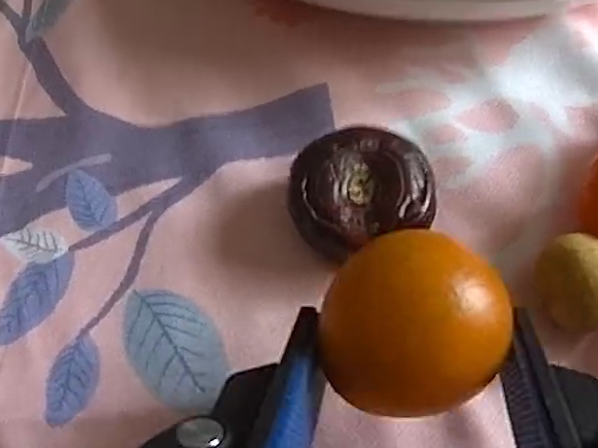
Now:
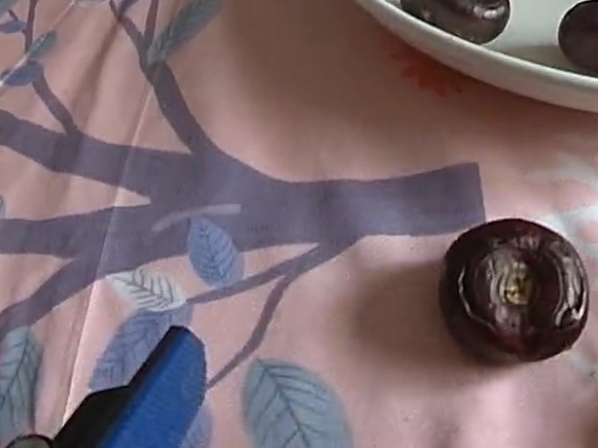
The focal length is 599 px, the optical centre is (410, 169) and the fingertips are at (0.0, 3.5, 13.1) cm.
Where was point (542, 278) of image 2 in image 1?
[384, 176]
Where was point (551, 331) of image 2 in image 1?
[396, 225]
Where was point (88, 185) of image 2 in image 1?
out of view
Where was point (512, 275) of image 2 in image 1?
[354, 177]
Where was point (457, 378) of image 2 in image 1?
[313, 282]
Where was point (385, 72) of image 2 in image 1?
[239, 13]
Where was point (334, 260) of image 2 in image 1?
[197, 191]
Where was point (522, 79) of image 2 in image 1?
out of view
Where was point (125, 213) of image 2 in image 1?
[11, 179]
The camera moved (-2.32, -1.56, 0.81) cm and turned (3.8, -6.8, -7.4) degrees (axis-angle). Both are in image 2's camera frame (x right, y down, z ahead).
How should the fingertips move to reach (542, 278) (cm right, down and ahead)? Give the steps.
In image 1: (384, 176)
Lens distortion: small
Corrected for the turn = (384, 176) rotated by (-3.8, 6.8, 7.4) degrees = (452, 217)
Disparity in x = 452 - 542 = -90 px
Pixels from centre = 452 - 410 = 42 px
Depth = (focal length · move right - pixels from centre · move ahead) / disparity = (599 · (-2.32) - 42 · 0.81) / (-90) = (-1389.68 - 34.02) / (-90) = -1423.7 / (-90) = 15.8 cm
Right of the camera ≈ 3.6 cm
Down from the camera ≈ 3.0 cm
Offset = (right, down, depth) - fingertips = (3.6, 3.0, 15.8) - (0.0, 3.5, 13.1) = (3.6, -0.5, 2.7) cm
Is that point where the fingertips would close? no
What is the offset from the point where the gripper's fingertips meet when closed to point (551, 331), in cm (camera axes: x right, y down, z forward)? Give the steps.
In image 1: (396, 225)
Lens distortion: small
Corrected for the turn = (396, 225) rotated by (-3.8, 6.8, 7.4) degrees = (457, 268)
Disparity in x = 457 - 551 = -94 px
Pixels from centre = 457 - 410 = 47 px
Depth = (focal length · move right - pixels from centre · move ahead) / disparity = (599 · (-2.32) - 47 · 0.81) / (-94) = (-1389.68 - 38.07) / (-94) = -1427.75 / (-94) = 15.2 cm
Right of the camera ≈ 3.7 cm
Down from the camera ≈ 4.3 cm
Offset = (right, down, depth) - fingertips = (3.7, 4.3, 15.2) - (0.0, 3.5, 13.1) = (3.7, 0.8, 2.1) cm
Is that point where the fingertips would close? no
